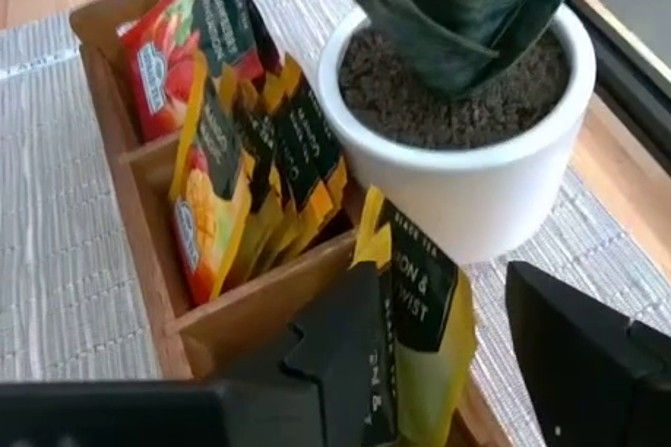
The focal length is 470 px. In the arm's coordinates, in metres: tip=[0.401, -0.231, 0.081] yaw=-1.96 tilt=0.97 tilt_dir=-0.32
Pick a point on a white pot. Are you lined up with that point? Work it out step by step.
White pot: at (469, 183)
Where the gripper would land if lowered vertically: (450, 279)
Gap right in the image ≈ 0.008 m
Gap up in the image ≈ 0.037 m
Image right, in the arm's axes = (cos(yaw), sin(yaw)) = (cos(-1.96), sin(-1.96)) = (-0.379, -0.925)
Image up, in the arm's axes = (-sin(yaw), cos(yaw)) = (0.925, -0.379)
Move = gap right × image right + gap up × image up = 0.008 × (-0.379, -0.925) + 0.037 × (0.925, -0.379) = (0.031, -0.021) m
Target = tip + move = (0.401, -0.231) + (0.031, -0.021) = (0.432, -0.252) m
Length of the move = √(0.031² + (-0.021)²) = 0.037 m
Lined up (within 0.02 m)? 0.037 ≥ 0.02, so no
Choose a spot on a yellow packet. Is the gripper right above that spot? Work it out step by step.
Yellow packet: at (418, 320)
Where the gripper would land if lowered vertically: (450, 279)
Gap right in the image ≈ -0.008 m
Gap up in the image ≈ -0.007 m
Image right, in the arm's axes = (cos(yaw), sin(yaw)) = (cos(-1.96), sin(-1.96)) = (-0.379, -0.925)
Image up, in the arm's axes = (-sin(yaw), cos(yaw)) = (0.925, -0.379)
Move = gap right × image right + gap up × image up = -0.008 × (-0.379, -0.925) + (-0.007) × (0.925, -0.379) = (-0.003, 0.010) m
Target = tip + move = (0.401, -0.231) + (-0.003, 0.010) = (0.398, -0.221) m
Length of the move = √((-0.003)² + 0.010²) = 0.010 m
Lined up (within 0.02 m)? 0.010 < 0.02, so yes
